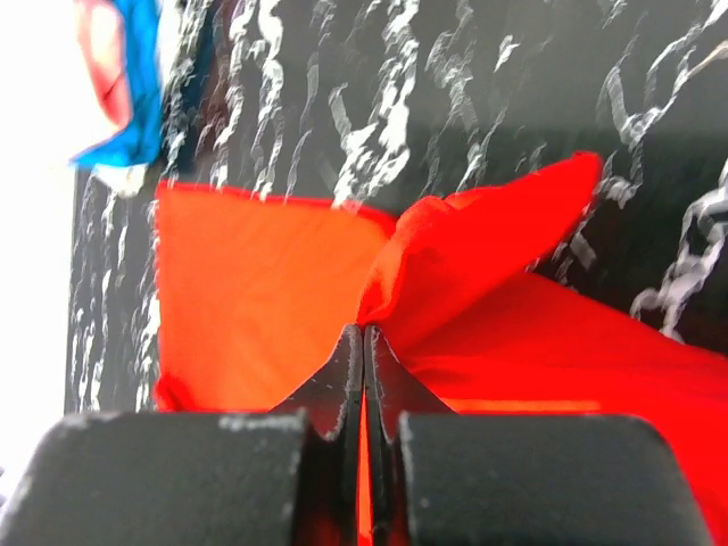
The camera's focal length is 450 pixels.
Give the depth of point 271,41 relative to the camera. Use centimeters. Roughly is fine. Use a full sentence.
Point 271,41 has a depth from the camera of 38 cm.
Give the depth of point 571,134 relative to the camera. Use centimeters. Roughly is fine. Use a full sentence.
Point 571,134 has a depth from the camera of 25 cm.
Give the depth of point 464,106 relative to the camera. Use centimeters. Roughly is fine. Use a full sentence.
Point 464,106 has a depth from the camera of 28 cm.
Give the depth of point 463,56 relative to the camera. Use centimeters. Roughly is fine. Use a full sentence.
Point 463,56 has a depth from the camera of 28 cm.
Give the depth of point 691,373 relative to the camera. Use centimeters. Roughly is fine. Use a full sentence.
Point 691,373 has a depth from the camera of 21 cm.
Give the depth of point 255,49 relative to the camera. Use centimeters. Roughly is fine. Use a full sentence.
Point 255,49 has a depth from the camera of 40 cm.
